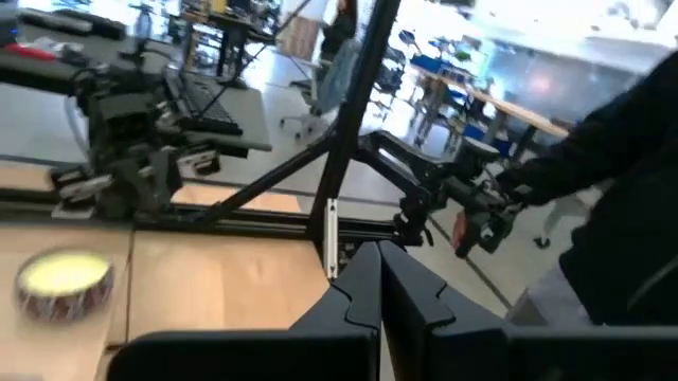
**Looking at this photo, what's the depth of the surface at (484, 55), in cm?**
495.7 cm

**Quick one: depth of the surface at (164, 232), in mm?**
620 mm

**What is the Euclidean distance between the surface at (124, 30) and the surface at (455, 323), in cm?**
143.0 cm

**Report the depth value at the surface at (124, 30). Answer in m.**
1.136 m

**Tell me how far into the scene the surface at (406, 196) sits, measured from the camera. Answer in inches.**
33.0 in

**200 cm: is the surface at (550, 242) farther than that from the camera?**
yes

